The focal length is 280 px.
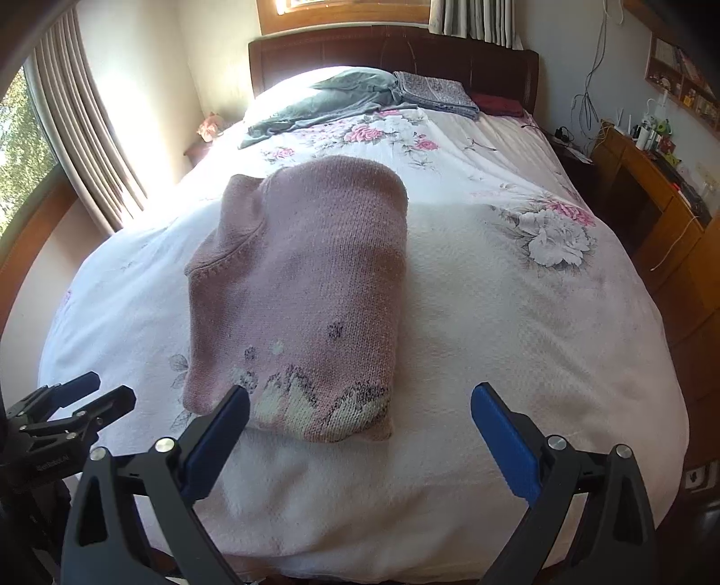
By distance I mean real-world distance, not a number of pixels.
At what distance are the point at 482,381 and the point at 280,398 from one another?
16.1 centimetres

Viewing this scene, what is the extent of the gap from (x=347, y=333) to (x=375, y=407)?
51 millimetres

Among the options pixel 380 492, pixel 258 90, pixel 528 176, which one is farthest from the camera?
pixel 258 90

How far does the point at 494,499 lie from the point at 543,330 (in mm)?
184

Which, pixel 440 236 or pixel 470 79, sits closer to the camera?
pixel 440 236

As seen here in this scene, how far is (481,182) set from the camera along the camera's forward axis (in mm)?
612

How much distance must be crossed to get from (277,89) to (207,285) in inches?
54.16

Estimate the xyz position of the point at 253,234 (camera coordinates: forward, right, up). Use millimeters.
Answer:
(233, -95, 65)

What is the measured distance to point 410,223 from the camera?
0.340m

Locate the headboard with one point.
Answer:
(390, 50)

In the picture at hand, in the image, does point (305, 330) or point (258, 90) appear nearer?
point (305, 330)

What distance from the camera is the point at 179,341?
0.950ft

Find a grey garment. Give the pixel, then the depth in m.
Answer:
(325, 103), 0.996 m

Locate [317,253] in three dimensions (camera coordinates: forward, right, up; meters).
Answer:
(0.199, -0.030, 0.038)

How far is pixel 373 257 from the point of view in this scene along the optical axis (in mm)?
189

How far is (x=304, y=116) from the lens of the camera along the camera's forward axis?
99.7cm

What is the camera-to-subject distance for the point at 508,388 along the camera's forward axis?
0.676 ft

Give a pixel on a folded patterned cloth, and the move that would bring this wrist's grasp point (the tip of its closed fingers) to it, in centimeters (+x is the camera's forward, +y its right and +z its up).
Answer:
[437,92], offset (96.5, 41.4, 116.1)

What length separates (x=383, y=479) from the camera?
0.177 m

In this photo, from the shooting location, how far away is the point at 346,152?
83.9cm
